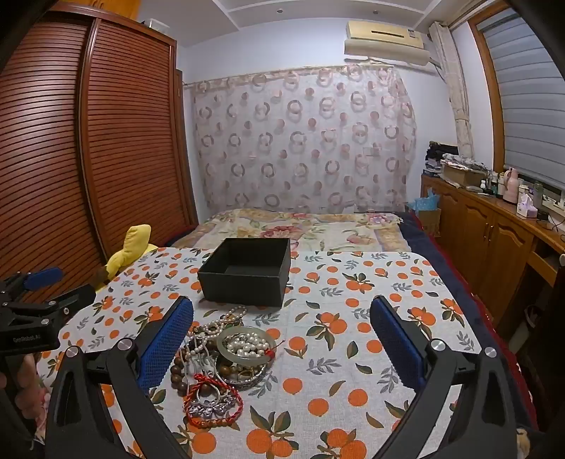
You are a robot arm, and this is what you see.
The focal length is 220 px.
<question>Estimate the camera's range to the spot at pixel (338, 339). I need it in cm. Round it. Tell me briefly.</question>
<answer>Close to 25 centimetres.</answer>
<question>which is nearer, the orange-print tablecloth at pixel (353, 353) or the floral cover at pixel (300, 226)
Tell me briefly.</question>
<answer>Going with the orange-print tablecloth.</answer>
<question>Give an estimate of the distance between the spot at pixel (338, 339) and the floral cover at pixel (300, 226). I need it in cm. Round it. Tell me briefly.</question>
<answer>About 112 centimetres apart.</answer>
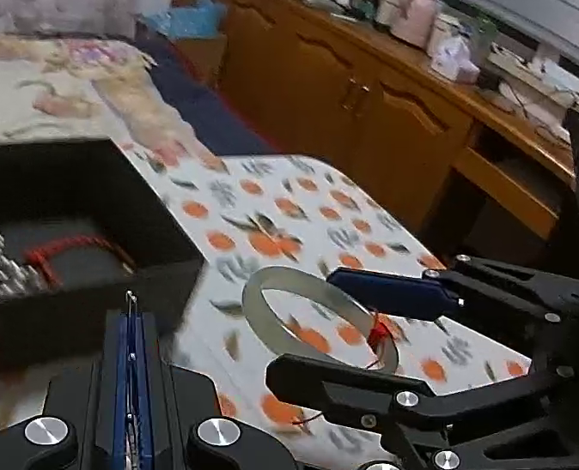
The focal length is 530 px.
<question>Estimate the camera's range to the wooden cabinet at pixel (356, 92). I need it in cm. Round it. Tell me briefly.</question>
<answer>Close to 161 centimetres.</answer>
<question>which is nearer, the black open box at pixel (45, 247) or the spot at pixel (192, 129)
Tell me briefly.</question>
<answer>Going with the black open box at pixel (45, 247).</answer>
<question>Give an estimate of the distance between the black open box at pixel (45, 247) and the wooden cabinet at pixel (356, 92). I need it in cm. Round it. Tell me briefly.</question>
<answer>About 143 centimetres apart.</answer>
